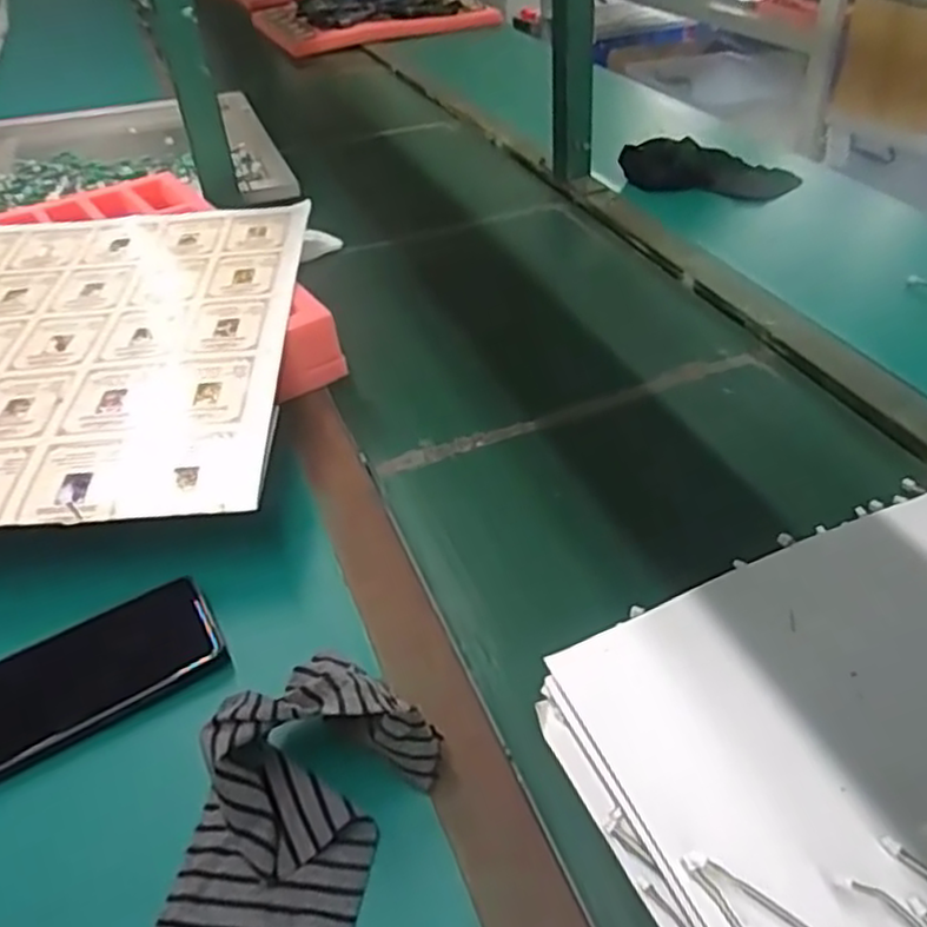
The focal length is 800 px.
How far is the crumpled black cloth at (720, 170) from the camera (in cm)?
109.4
